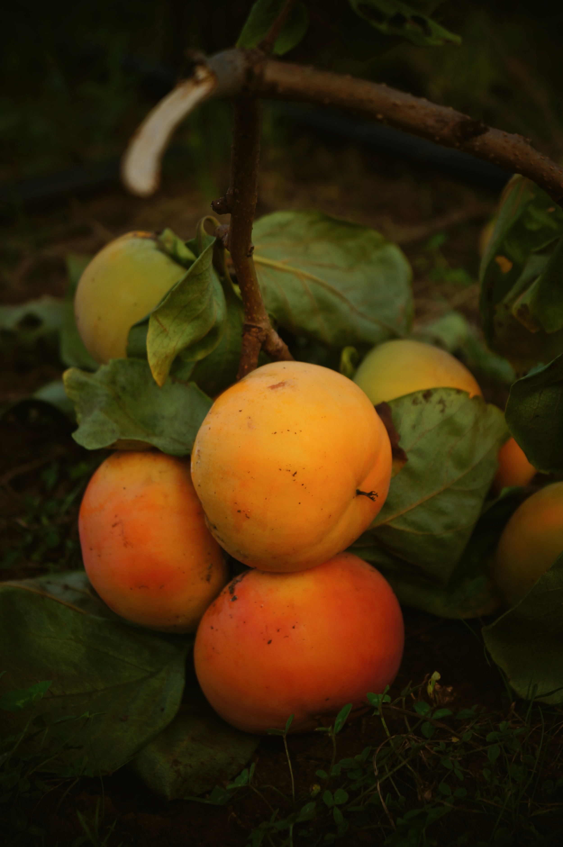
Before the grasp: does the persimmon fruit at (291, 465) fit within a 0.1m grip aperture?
yes
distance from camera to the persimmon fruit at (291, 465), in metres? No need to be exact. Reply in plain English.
The range from the camera to the persimmon fruit at (291, 465) is 0.33m.
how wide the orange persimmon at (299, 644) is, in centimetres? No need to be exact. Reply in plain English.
Edge to edge, the orange persimmon at (299, 644) spans 8cm.
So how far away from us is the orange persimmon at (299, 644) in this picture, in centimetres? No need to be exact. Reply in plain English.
Seen from the camera, the orange persimmon at (299, 644) lies at a depth of 35cm.
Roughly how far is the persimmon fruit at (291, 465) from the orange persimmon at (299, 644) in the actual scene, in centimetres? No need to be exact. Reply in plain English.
distance from the persimmon fruit at (291, 465) to the orange persimmon at (299, 644) is roughly 7cm
